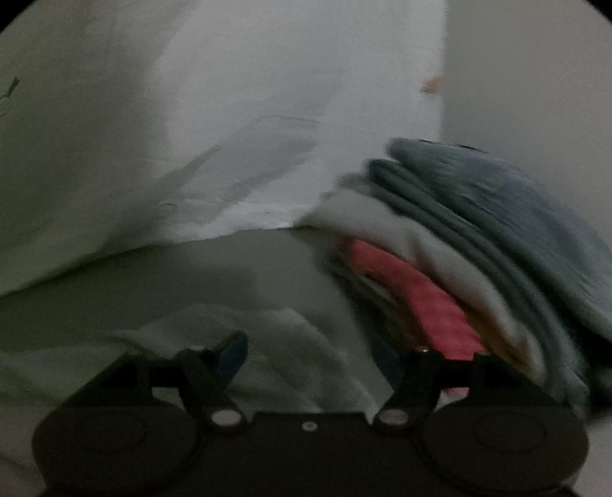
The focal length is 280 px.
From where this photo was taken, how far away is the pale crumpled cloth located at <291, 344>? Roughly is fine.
I'd estimate 22 cm.
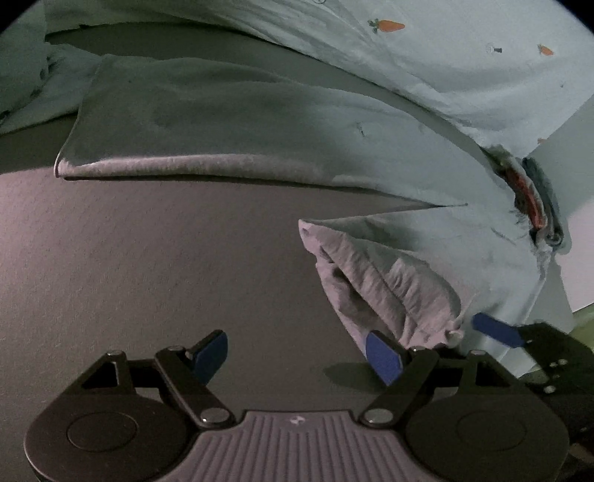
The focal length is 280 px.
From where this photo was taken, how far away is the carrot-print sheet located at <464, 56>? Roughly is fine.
I'd estimate 40 cm.
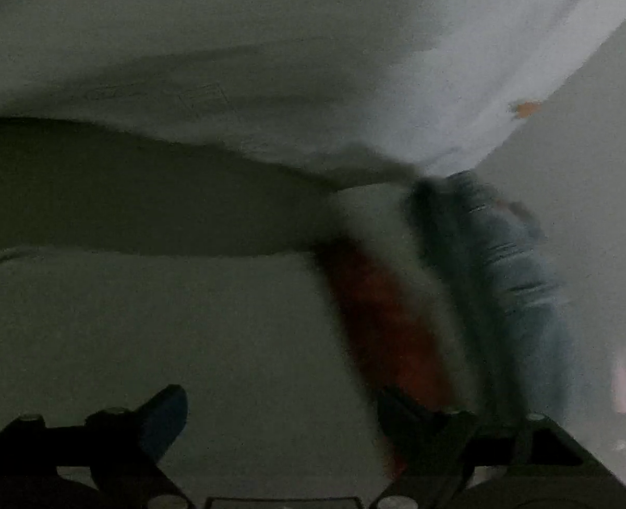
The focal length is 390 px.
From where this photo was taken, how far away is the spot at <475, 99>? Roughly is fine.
I'd estimate 42 cm.
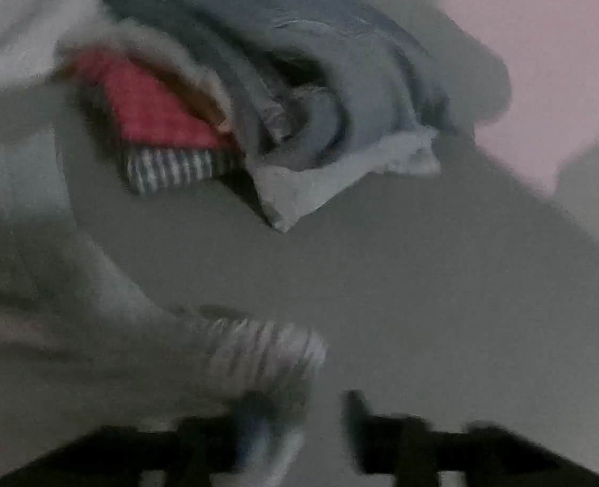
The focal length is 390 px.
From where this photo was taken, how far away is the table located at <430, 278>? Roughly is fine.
I'd estimate 26 cm.
